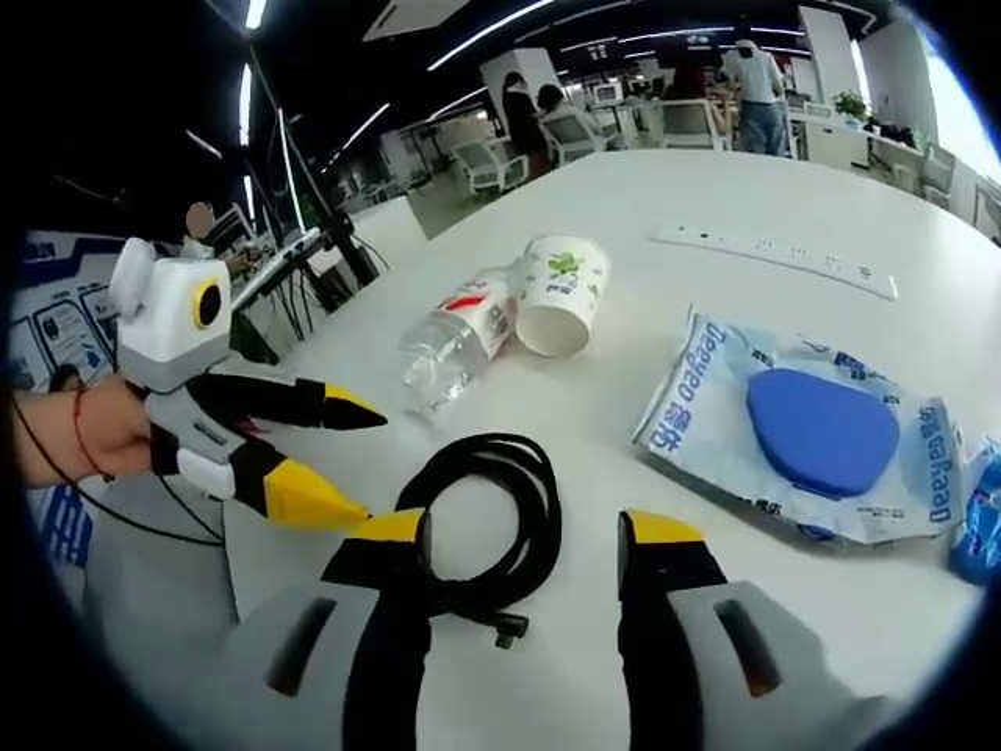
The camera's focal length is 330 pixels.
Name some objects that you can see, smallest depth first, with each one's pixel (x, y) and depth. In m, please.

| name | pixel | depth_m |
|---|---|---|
| coiled black cable | [516, 463] | 0.187 |
| white paper cup | [565, 277] | 0.221 |
| clear plastic bottle | [454, 346] | 0.230 |
| office chair | [685, 124] | 1.576 |
| office chair | [571, 138] | 2.227 |
| computer monitor | [609, 93] | 2.358 |
| office chair | [487, 165] | 2.673 |

